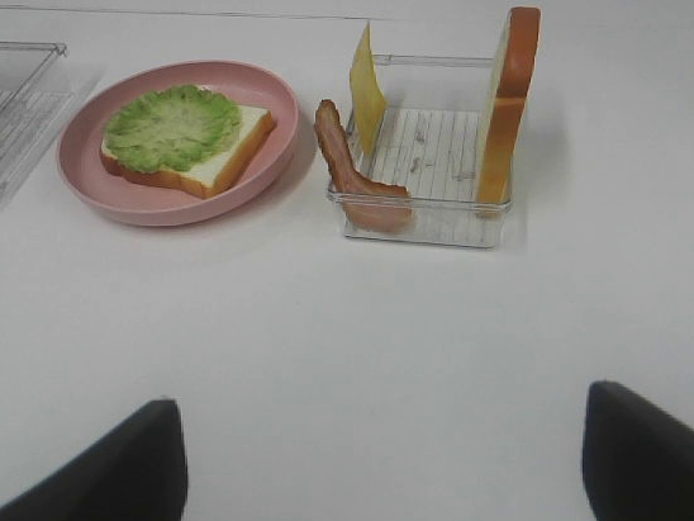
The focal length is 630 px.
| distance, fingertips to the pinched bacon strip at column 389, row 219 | 35.2 cm |
